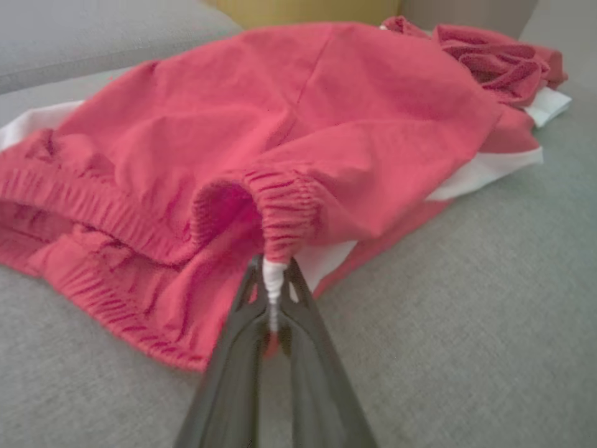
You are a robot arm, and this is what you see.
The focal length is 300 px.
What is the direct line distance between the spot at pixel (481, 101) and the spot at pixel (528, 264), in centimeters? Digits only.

9.5

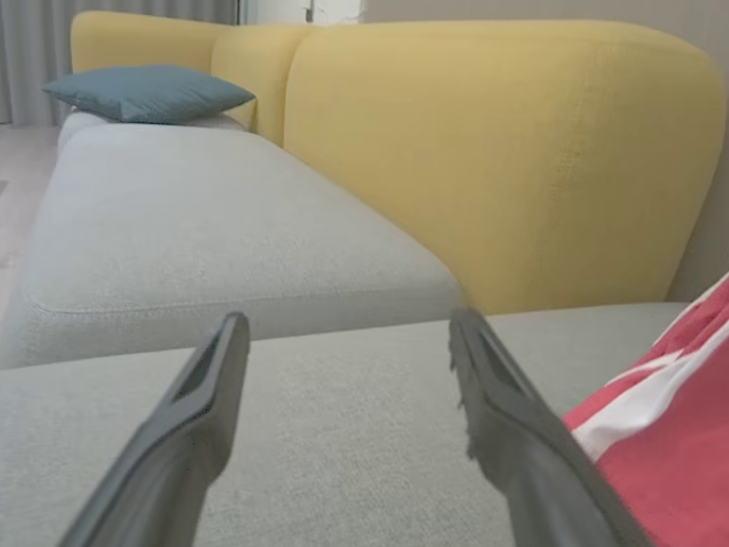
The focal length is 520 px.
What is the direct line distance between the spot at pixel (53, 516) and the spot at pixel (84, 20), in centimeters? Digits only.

281.8

